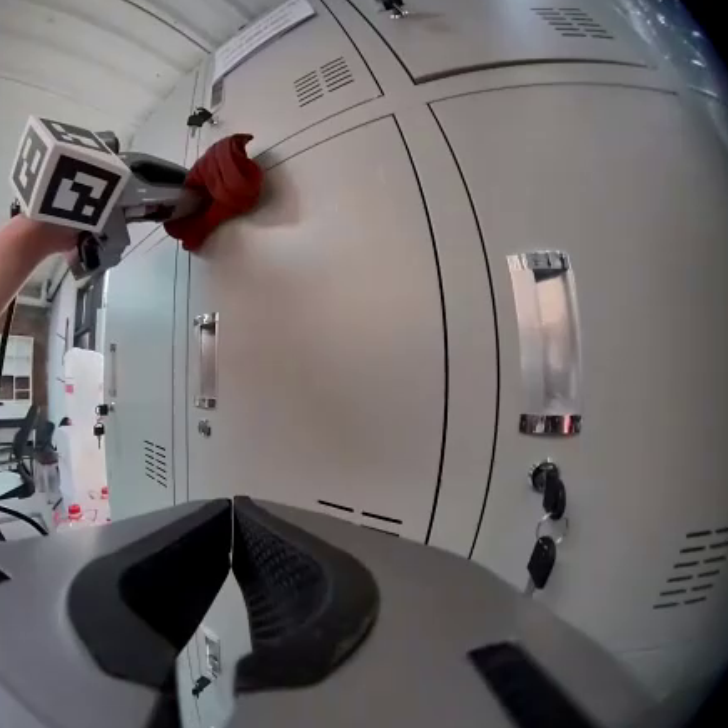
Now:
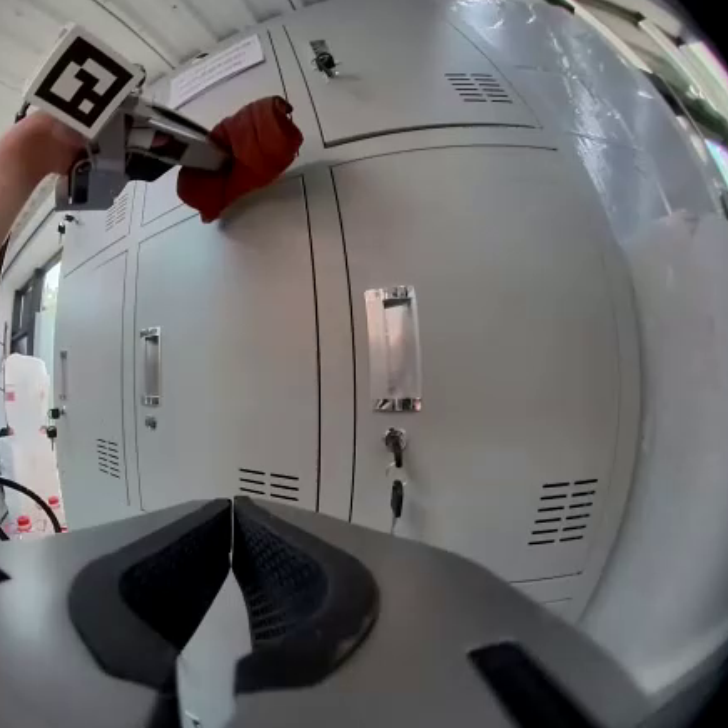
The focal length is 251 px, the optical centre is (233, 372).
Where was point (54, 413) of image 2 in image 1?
[102, 409]
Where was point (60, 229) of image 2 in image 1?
hidden
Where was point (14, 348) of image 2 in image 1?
[77, 342]
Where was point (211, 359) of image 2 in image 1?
[285, 353]
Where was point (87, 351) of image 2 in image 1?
[137, 344]
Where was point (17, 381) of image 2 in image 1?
[77, 374]
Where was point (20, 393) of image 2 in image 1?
[79, 385]
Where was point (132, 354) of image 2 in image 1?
[185, 347]
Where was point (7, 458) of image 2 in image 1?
[64, 448]
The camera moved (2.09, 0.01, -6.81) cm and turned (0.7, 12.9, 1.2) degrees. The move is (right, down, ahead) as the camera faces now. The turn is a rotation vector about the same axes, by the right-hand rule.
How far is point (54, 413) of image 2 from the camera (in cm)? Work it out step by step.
Same point in image 1: (102, 409)
Lens distortion: too large to triangulate
Estimated depth ≈ 46.2 cm
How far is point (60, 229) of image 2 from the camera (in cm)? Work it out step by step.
Same point in image 1: hidden, so can't triangulate
Estimated depth ≈ 46.9 cm
